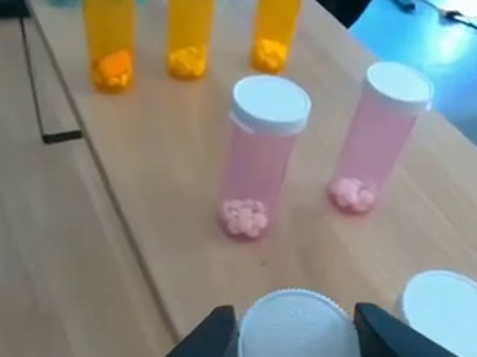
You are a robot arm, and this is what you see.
The pink bottle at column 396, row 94 is the target. Which way does the white cap at column 296, row 337 have to move in the image to reach it, right or left?
right
Is the pink bottle narrow enough for fingers limited to a 10 mm opening? (Y/N)
N
quick one: in the image, would the pink bottle go down or up to get to the white cap at column 296, row 337?
down
Is the pink bottle farther from or closer to the camera than the white cap at column 296, row 337? State which.
farther
